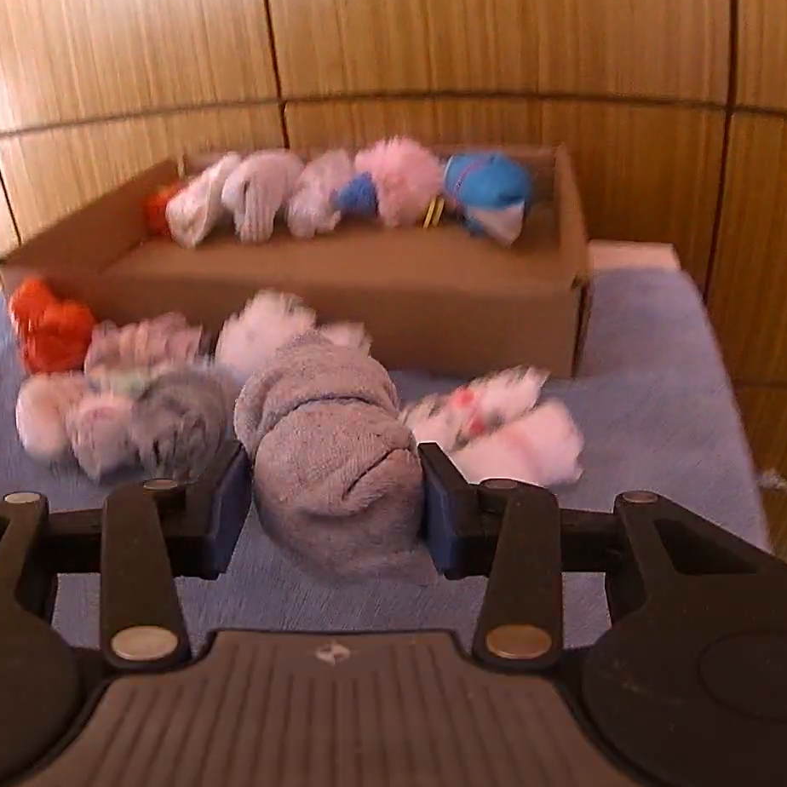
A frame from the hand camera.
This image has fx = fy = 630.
width (the grey terry sock roll at (336, 462)): 0.032m
nearer item, the cardboard box at (450, 301) vs the grey terry sock roll at (336, 462): the grey terry sock roll
the fluffy pink pompom at (407, 175) depth: 0.400m
